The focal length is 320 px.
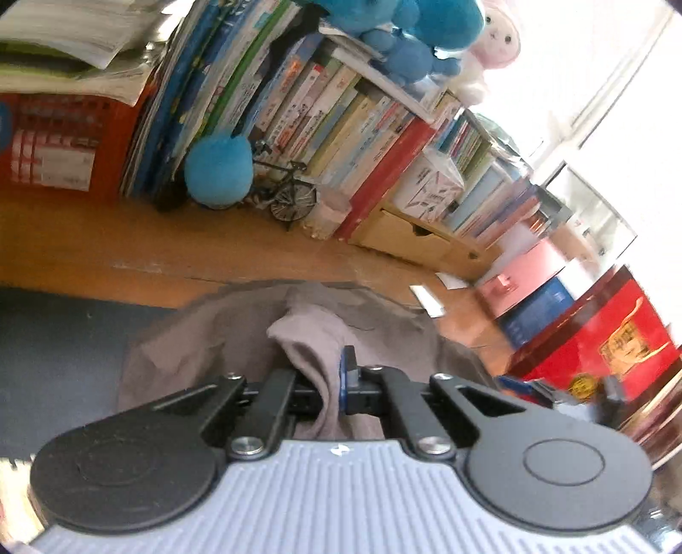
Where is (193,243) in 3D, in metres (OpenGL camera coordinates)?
(-0.155, 0.030, -0.307)

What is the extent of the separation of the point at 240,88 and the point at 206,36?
0.248 ft

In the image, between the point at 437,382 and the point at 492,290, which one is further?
the point at 492,290

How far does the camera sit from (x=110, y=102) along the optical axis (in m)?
0.193

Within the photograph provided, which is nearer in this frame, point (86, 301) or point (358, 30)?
point (86, 301)

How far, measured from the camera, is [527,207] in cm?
75.9

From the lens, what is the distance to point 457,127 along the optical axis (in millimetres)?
525

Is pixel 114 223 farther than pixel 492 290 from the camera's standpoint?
No

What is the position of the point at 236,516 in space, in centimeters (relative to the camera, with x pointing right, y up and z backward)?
(-1.8, -4.1, -3.9)

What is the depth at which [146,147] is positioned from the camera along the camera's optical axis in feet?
0.858

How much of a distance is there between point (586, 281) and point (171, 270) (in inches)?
32.12

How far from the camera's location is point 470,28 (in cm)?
32.0

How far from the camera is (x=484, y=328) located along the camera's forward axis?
62.5 cm

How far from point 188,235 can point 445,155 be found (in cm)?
40.2

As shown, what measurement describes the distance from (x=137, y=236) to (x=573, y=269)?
0.857 m

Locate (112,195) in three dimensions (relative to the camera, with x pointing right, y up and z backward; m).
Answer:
(-0.237, 0.079, -0.259)

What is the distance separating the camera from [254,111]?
12.38 inches

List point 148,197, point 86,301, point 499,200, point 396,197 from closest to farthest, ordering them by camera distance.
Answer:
1. point 86,301
2. point 148,197
3. point 396,197
4. point 499,200

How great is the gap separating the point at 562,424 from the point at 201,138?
0.355 m

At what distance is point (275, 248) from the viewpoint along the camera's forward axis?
0.389 metres

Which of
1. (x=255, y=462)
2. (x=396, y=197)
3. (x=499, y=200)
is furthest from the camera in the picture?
(x=499, y=200)

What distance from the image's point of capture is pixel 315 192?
0.438m

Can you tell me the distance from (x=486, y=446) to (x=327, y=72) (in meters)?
0.395
